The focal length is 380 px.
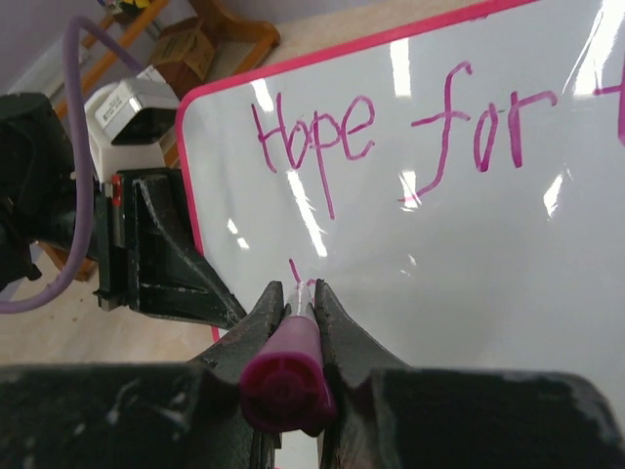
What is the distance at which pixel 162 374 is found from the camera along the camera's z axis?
0.119 feet

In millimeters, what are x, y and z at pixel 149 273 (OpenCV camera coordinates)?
(-117, 26, 275)

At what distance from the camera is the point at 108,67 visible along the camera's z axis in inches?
19.93

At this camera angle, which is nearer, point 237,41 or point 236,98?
point 236,98

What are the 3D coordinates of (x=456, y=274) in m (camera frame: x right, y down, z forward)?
(0.073, 0.018, 0.193)

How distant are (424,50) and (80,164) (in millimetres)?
172

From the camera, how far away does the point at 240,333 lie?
9.3cm

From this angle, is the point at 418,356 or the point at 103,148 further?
the point at 103,148

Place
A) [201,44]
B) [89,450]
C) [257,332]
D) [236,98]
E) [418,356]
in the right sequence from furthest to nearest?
1. [201,44]
2. [236,98]
3. [418,356]
4. [257,332]
5. [89,450]

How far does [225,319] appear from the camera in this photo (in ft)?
0.873

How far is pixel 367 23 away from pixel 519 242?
1.614 feet

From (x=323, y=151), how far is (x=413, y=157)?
0.165 ft

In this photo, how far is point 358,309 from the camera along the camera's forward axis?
221 millimetres

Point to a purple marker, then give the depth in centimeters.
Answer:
(288,375), 6.5 centimeters

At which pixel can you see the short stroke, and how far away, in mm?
(295, 273), 239 mm

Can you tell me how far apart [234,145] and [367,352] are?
0.628 ft

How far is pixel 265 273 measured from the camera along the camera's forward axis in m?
0.250

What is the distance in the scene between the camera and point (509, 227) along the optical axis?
178 millimetres

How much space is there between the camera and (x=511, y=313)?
18.4 cm
